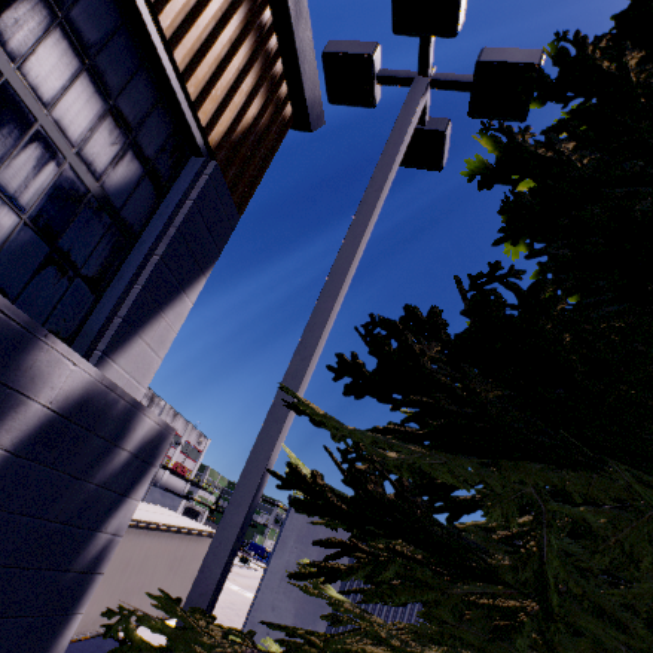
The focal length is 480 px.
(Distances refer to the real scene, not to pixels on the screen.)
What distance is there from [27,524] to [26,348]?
79cm

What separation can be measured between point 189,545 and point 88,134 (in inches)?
584

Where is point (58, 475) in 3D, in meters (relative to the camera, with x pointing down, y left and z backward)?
(0.66, 1.19, -1.99)

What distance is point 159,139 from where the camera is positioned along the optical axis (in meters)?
2.62

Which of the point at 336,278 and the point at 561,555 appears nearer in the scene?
the point at 561,555

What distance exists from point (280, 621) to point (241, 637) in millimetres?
2997

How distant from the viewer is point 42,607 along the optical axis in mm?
2064

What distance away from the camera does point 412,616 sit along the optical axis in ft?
18.0

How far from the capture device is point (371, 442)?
8.77 feet

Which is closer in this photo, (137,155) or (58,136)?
(58,136)

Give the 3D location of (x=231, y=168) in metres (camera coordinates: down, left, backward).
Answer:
(-1.01, 0.63, -3.12)

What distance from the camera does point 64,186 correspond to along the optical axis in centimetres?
210

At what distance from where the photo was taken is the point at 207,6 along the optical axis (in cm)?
255

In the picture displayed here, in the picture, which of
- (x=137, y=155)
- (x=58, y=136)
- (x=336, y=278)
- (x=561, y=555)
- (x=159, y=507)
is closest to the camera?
(x=58, y=136)

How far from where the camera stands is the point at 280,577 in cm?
564

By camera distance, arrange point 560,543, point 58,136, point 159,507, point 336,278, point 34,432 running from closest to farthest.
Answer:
point 34,432 → point 58,136 → point 560,543 → point 336,278 → point 159,507

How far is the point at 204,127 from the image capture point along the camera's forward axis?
275 centimetres

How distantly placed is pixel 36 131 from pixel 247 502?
280 cm

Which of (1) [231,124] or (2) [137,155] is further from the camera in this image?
(1) [231,124]

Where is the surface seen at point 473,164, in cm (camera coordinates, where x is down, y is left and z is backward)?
(-142, -129, -445)

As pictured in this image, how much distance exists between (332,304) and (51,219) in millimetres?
2675

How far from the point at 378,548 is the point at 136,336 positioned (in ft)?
5.79

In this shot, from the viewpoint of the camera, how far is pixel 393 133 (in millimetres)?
5417
